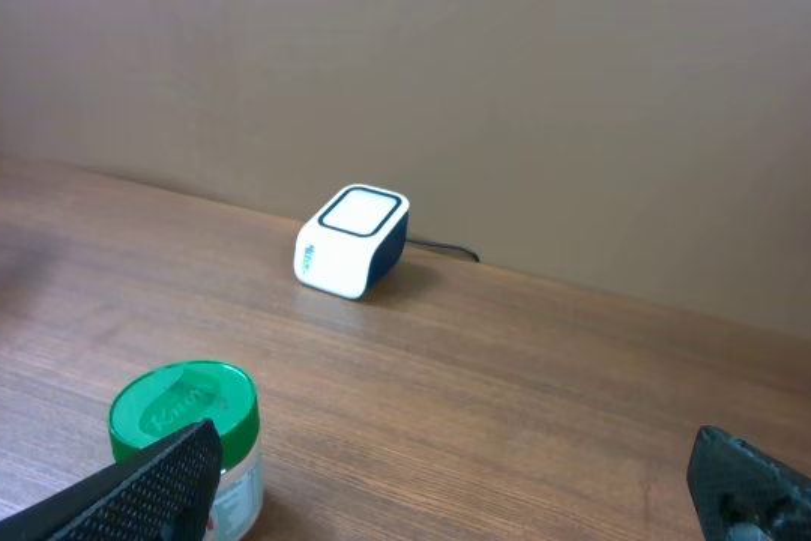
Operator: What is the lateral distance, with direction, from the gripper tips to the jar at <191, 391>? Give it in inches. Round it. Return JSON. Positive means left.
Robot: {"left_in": 5}
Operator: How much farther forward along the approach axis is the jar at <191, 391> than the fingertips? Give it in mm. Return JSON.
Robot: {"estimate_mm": 126}
